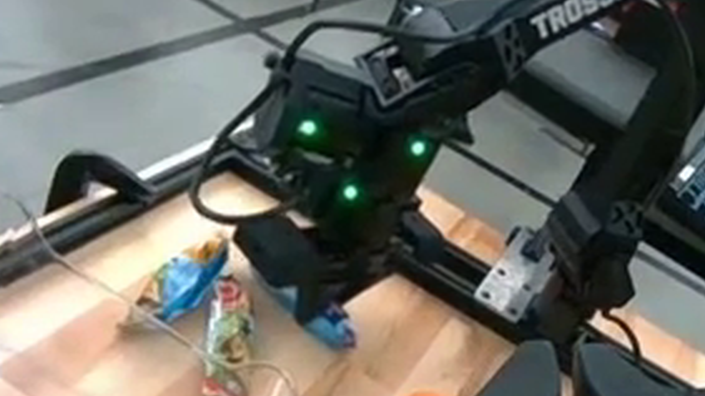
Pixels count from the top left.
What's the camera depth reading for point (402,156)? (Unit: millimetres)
about 582 mm
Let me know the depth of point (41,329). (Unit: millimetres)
about 601 mm
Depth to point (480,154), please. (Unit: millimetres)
about 3076 mm
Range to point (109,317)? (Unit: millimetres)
about 632 mm
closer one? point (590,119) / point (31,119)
point (590,119)
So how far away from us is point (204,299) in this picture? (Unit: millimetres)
about 670 mm
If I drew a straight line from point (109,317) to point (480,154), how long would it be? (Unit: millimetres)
about 2547 mm
